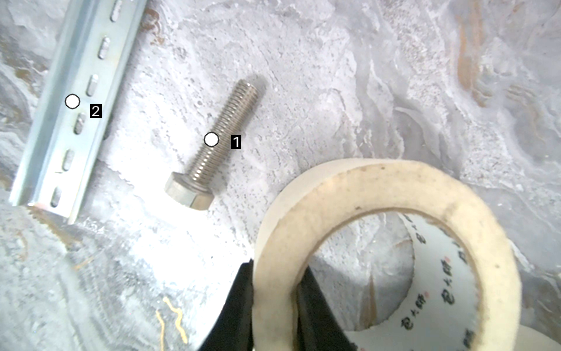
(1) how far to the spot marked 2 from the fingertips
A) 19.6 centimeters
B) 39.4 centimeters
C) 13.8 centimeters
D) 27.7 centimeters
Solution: C
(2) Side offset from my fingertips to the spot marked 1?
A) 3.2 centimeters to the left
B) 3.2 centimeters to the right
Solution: A
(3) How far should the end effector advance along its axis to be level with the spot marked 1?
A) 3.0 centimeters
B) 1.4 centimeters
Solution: A
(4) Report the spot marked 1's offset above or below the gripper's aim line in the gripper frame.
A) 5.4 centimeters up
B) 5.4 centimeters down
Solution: A
